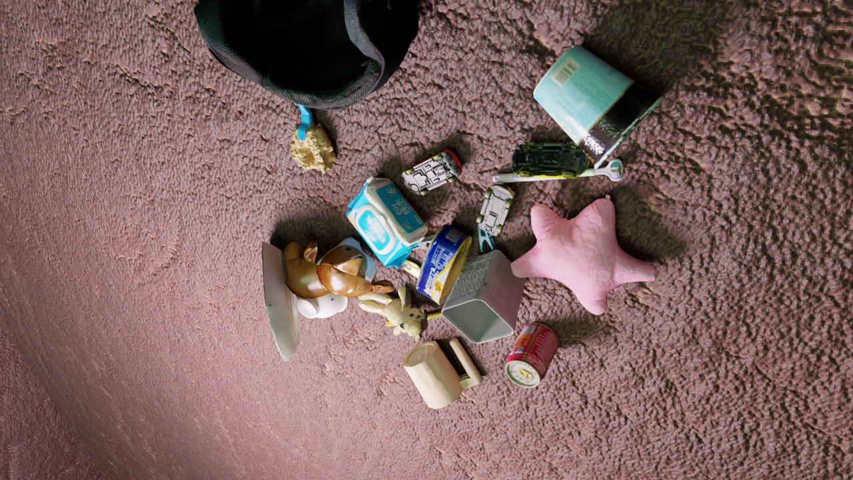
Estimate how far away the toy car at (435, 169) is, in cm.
94.0
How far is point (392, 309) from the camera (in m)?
1.116
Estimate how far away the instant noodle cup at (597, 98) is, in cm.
72.8
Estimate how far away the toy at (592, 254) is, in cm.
86.5
